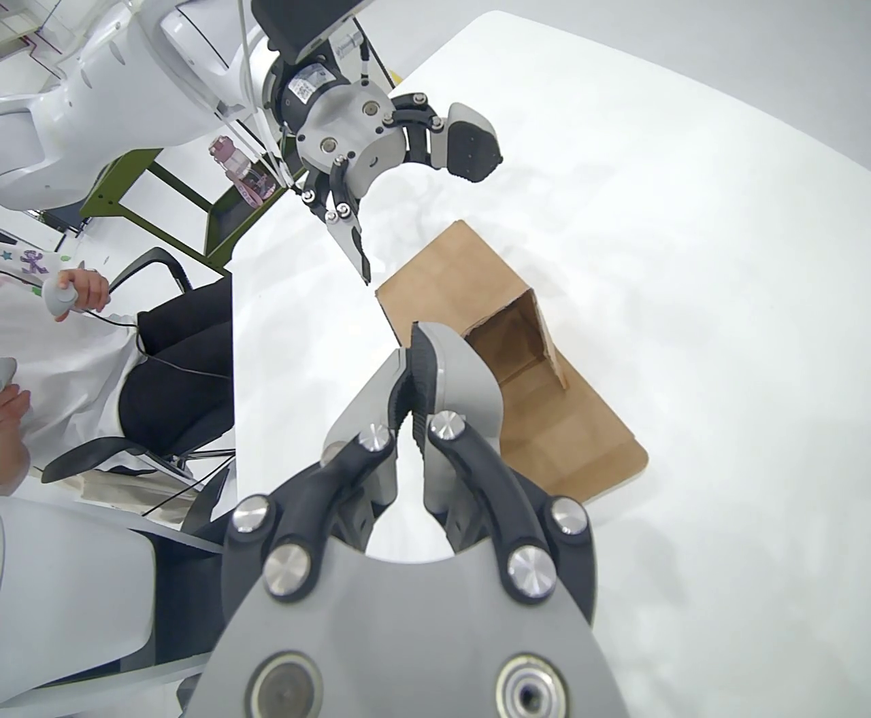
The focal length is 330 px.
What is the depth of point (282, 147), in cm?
24.3
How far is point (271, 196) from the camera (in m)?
0.996
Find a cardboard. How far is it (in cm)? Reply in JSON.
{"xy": [563, 437], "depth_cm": 21.1}
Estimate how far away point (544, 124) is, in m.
0.322
